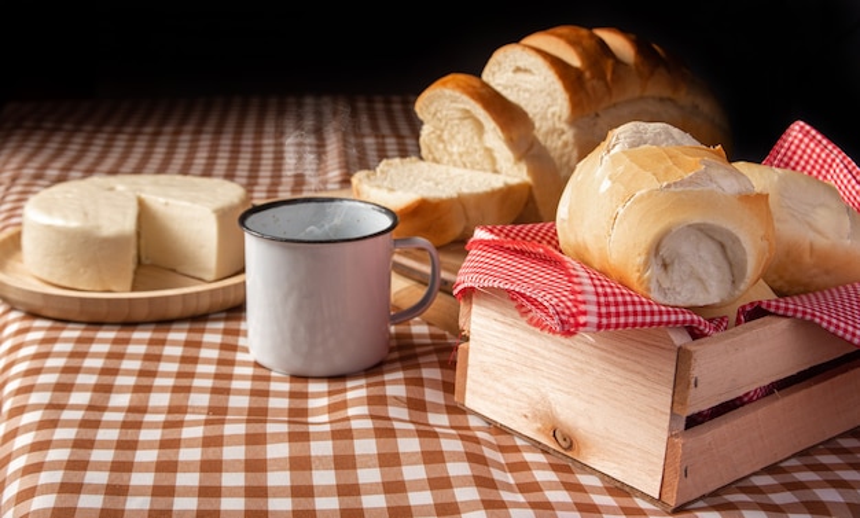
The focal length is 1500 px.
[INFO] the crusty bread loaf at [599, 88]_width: 10 cm
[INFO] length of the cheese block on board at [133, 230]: 13 cm
